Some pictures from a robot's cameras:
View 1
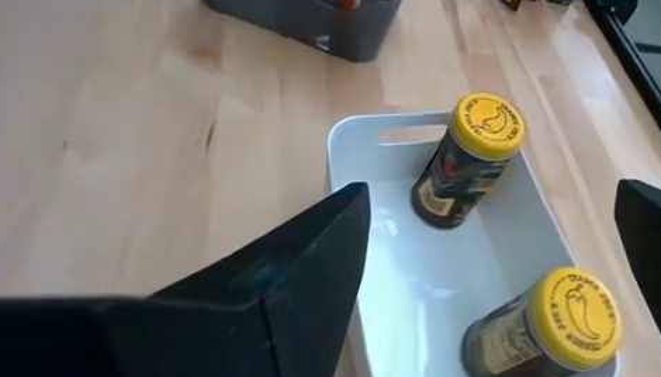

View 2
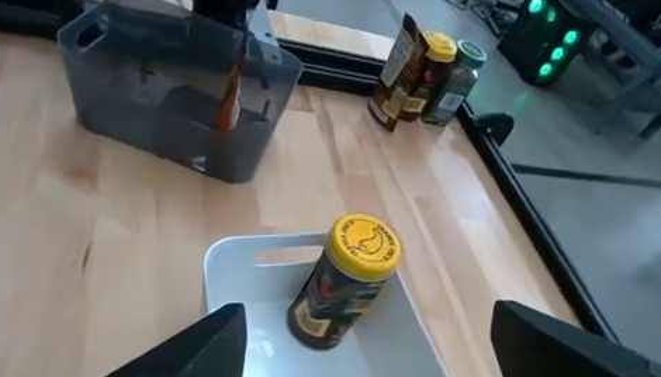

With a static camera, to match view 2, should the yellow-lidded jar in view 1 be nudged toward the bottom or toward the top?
toward the bottom

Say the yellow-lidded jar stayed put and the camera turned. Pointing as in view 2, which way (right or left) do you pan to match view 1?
left

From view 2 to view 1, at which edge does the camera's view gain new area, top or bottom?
bottom

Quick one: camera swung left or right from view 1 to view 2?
right

